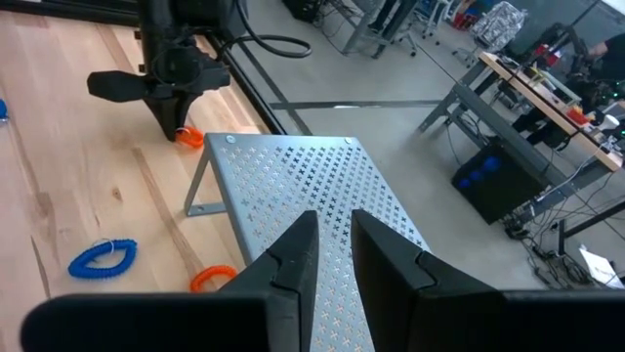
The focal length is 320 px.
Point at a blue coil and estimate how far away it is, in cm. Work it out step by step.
Location: (81, 272)
Endpoints: (98, 245), (109, 277)
Apparent size = sqrt((109 - 98)^2 + (277 - 245)^2) = 34 px
Real size ≈ 3.5 cm
Depth = focal length * real size / apparent size = 320 * 3.5 / 34 = 32.9 cm
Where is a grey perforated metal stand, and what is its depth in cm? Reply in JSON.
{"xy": [285, 175], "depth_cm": 33.4}
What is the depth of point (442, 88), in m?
4.145
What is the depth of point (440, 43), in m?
5.040
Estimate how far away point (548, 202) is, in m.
2.263
